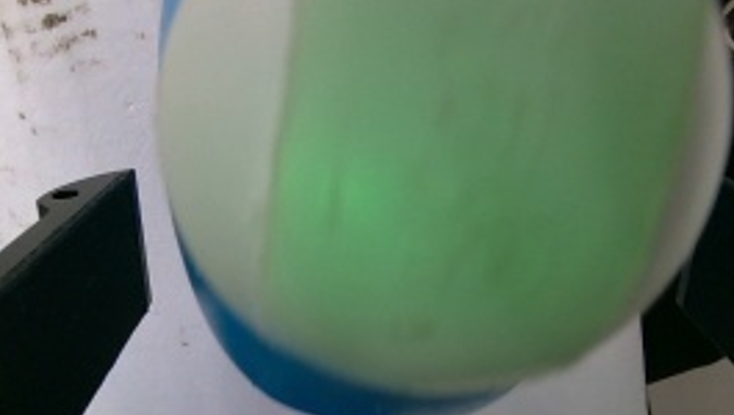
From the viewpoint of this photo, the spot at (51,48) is 0.26 meters away.
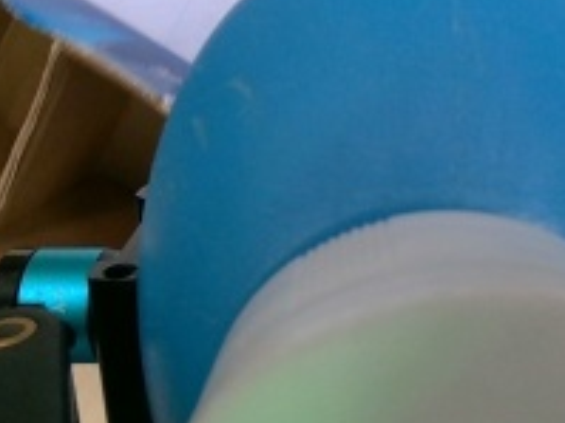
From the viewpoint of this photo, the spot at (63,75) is 0.26 meters away.
